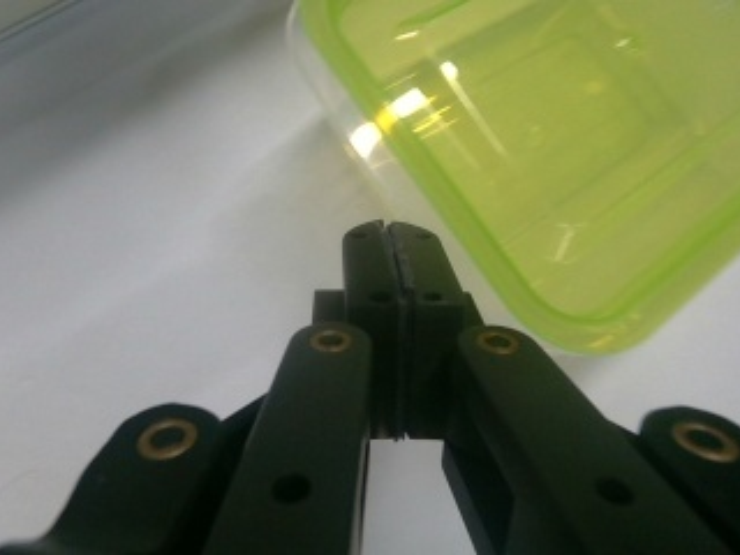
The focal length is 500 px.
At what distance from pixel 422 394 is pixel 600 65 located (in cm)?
16.8

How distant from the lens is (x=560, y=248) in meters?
0.17

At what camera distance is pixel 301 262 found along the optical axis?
5.60 inches

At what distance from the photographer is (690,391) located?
0.16 meters

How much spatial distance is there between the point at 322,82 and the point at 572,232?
0.319ft

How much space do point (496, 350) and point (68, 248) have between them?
112 millimetres

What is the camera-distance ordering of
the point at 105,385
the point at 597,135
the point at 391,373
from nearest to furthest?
the point at 391,373
the point at 105,385
the point at 597,135

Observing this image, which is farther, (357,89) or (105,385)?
(357,89)

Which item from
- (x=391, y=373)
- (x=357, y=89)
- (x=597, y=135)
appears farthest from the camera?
(x=597, y=135)

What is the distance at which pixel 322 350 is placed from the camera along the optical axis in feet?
0.25

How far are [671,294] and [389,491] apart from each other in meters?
0.11

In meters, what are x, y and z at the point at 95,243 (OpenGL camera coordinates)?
(-0.073, 0.009, -0.129)

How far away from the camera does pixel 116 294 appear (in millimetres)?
127

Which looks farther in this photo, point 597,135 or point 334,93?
point 597,135

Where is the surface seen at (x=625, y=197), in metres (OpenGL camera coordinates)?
(0.091, 0.028, -0.182)

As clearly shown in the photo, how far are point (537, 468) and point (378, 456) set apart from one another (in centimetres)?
8.4

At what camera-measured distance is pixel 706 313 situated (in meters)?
0.17

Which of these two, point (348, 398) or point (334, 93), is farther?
point (334, 93)

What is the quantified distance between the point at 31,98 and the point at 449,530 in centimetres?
16.4

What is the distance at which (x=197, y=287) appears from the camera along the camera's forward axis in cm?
13.3

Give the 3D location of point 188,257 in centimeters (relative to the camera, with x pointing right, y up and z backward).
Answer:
(-4.9, 0.5, -13.4)

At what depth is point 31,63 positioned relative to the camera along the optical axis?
0.450ft

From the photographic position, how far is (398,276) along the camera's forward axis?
0.309 feet
